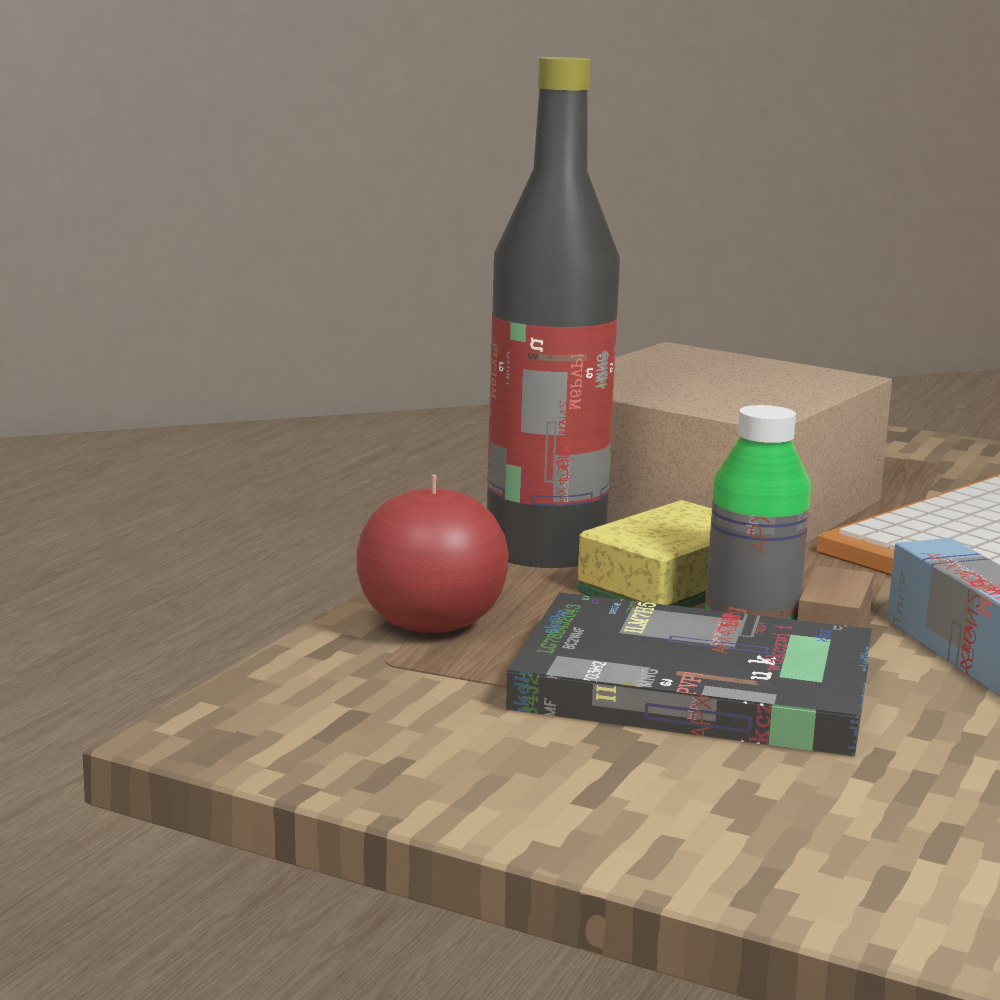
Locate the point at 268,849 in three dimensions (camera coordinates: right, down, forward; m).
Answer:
(-0.102, 0.155, 0.761)

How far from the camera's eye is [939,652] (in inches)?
36.90

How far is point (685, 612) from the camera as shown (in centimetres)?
92.9

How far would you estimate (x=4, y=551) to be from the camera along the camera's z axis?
3.41 metres

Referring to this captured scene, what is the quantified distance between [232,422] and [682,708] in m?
3.68

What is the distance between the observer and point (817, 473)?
110.5 centimetres

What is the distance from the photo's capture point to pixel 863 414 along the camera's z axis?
1.15 meters

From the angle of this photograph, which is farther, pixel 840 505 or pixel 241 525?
pixel 241 525

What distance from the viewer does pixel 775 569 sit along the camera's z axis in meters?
0.93

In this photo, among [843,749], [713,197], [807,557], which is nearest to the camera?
[843,749]

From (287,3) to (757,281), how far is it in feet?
5.07

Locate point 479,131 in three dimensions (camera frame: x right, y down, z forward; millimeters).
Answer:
(-53, -950, 4437)

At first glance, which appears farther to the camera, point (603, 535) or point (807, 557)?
point (807, 557)

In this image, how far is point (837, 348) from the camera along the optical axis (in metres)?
5.04

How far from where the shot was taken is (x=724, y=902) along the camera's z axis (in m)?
0.68

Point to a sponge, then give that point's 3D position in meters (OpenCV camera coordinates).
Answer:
(649, 556), at (0.084, 0.032, 0.971)

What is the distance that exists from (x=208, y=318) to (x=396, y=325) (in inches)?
19.61

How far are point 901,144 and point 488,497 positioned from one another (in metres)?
4.14
